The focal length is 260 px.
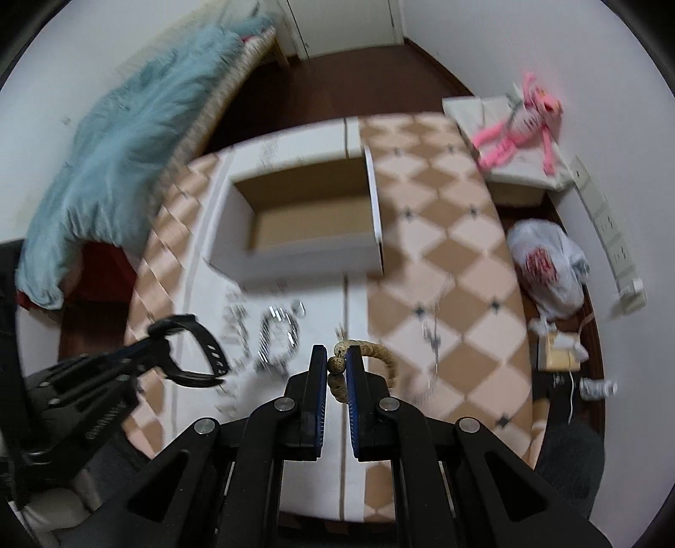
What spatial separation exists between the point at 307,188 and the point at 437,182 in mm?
172

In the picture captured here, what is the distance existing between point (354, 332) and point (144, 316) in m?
0.34

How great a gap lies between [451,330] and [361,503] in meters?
0.20

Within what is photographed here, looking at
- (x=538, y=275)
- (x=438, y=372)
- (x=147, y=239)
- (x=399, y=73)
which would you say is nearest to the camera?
(x=438, y=372)

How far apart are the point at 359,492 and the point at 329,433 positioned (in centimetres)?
7.4

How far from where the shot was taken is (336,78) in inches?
52.39

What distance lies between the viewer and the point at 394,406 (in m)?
0.07

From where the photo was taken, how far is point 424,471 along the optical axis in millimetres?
47

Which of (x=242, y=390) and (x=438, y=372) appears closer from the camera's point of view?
(x=438, y=372)

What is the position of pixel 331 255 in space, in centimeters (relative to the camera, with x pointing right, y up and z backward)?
(-0.3, 2.9, -24.0)

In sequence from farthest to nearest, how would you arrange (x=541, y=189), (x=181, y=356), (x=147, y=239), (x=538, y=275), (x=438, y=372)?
1. (x=541, y=189)
2. (x=538, y=275)
3. (x=147, y=239)
4. (x=181, y=356)
5. (x=438, y=372)

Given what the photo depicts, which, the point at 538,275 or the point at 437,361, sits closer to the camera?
the point at 437,361

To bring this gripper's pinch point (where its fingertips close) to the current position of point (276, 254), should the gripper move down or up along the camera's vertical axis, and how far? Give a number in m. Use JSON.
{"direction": "up", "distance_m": 0.067}

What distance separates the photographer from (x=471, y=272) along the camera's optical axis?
0.26m

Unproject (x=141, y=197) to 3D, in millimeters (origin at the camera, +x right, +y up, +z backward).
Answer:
(-411, 189, -414)

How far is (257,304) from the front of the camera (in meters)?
0.30

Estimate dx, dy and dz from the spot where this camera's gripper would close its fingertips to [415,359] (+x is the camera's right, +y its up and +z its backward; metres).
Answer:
(0.078, -0.035, -0.110)

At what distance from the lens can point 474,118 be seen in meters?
0.67

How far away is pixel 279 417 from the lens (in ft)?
0.22

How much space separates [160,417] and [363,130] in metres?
0.55

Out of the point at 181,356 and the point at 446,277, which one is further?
the point at 181,356

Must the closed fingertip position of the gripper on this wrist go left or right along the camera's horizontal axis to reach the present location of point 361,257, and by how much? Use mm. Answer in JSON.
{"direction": "right", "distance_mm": 24}

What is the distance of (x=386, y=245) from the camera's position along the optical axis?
0.29 m

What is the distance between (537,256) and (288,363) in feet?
2.06

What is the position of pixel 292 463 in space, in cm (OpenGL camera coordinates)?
(-4.5, -18.6, -22.4)

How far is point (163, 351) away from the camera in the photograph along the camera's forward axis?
0.16 meters

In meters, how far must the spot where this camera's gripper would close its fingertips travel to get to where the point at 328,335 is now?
0.14
